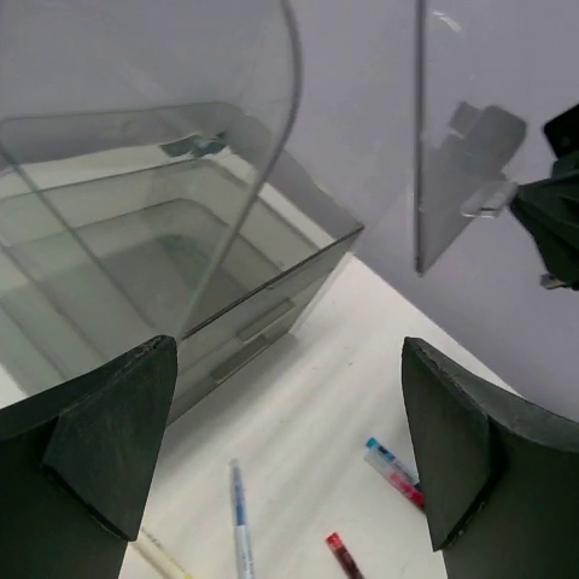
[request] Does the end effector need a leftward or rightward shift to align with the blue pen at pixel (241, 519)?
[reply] left
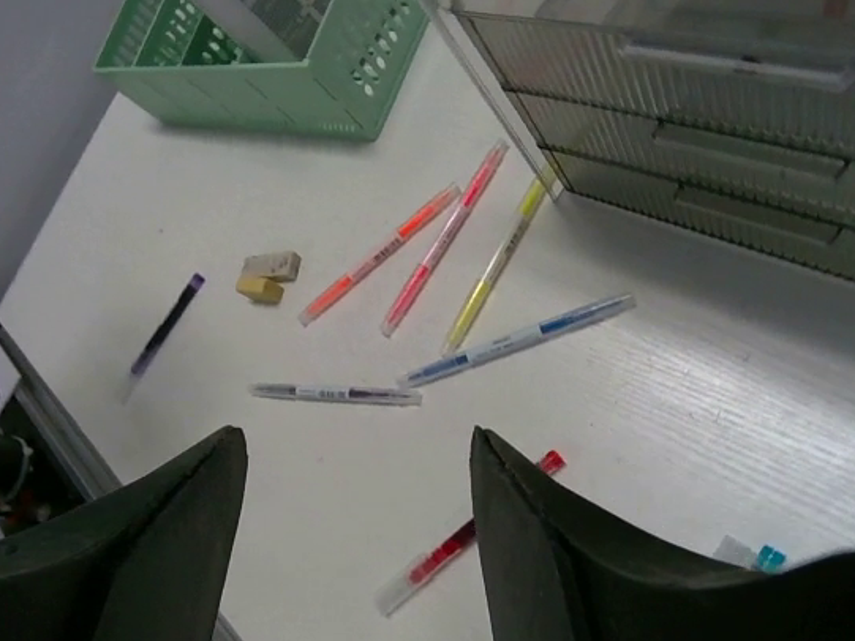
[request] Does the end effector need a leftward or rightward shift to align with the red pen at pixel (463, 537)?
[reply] right
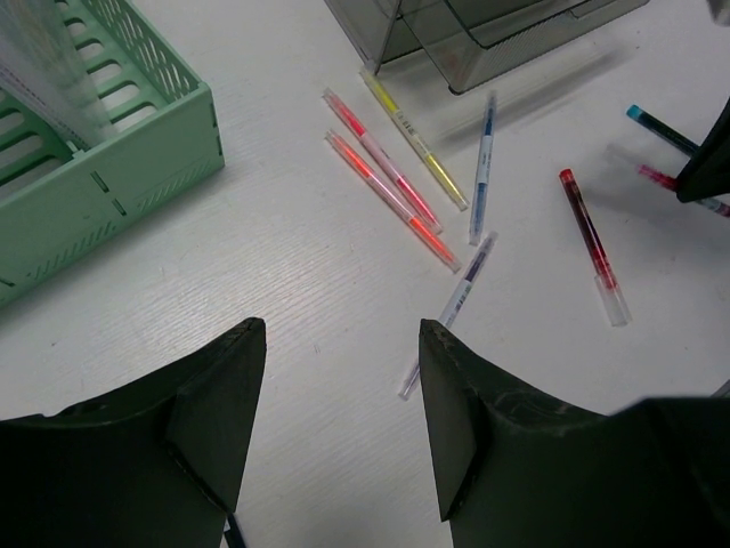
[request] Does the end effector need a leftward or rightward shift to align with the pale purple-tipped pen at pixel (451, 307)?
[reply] right
